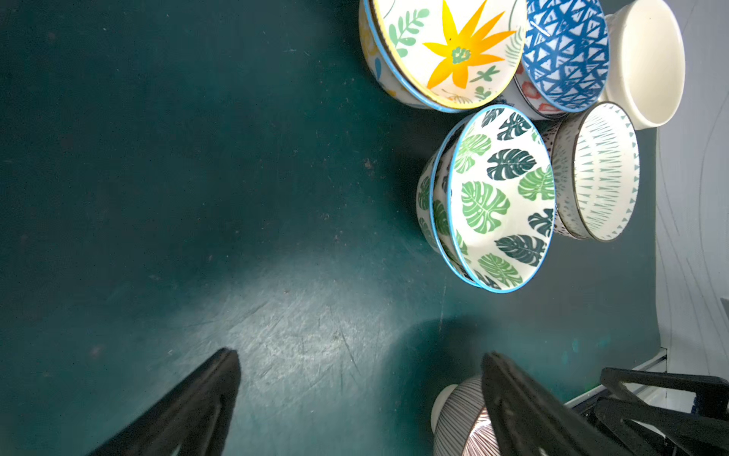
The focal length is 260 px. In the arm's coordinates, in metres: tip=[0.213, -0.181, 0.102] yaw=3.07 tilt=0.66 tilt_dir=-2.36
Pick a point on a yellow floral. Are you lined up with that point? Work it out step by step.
Yellow floral: pixel (464, 46)
Where the gripper would land if lowered straight down: (301, 302)
Error right in the image: about 0.118 m
Error up in the image: about 0.179 m
Image right, in the arm's axes = (cos(yaw), sin(yaw)) = (cos(3.07), sin(3.07)) = (-0.997, 0.072)
Image up, in the arm's axes = (-sin(yaw), cos(yaw)) = (-0.072, -0.997)
Move = error right * image right + error up * image up = 0.118 * (-0.997, 0.072) + 0.179 * (-0.072, -0.997) = (-0.131, -0.170) m
New position = tip + move = (0.213, -0.181) + (-0.131, -0.170) = (0.082, -0.351) m
Length of the move = sqrt((-0.131)^2 + (-0.170)^2) = 0.215 m
Lined up (within 0.02 m)? 0.215 >= 0.02, so no
